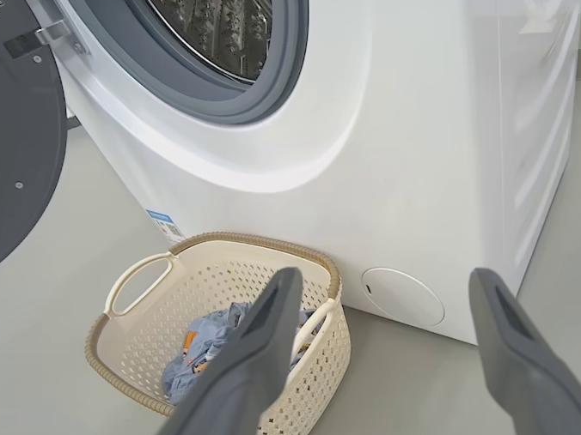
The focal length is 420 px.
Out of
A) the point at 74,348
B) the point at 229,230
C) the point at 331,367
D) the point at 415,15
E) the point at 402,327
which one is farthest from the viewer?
the point at 74,348

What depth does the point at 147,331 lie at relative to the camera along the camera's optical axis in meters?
0.570

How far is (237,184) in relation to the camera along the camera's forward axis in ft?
1.671

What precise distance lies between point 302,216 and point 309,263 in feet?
0.209

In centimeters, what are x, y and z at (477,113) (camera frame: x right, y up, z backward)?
(12.3, 6.9, -26.6)

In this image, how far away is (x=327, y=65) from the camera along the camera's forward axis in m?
0.334

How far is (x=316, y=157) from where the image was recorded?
0.406 metres

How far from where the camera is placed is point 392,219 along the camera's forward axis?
383mm

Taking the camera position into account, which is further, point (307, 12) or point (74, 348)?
point (74, 348)

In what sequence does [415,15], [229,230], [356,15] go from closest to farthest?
1. [415,15]
2. [356,15]
3. [229,230]

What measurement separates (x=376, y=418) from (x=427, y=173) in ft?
0.907

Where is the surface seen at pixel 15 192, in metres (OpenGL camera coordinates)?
(-0.301, 0.028, -0.531)

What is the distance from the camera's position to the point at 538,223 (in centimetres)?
50.4

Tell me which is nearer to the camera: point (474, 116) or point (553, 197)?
point (474, 116)

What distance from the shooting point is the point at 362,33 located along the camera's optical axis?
0.948ft

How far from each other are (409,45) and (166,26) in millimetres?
365

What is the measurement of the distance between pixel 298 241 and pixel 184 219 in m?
0.219

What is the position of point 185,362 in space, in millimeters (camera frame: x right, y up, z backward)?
(-118, -167, -524)

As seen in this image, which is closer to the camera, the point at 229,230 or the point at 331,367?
the point at 331,367

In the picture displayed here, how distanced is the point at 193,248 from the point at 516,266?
1.324ft

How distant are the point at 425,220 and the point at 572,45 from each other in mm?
347

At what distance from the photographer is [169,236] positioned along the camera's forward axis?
0.744 m

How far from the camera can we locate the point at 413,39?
0.256 m
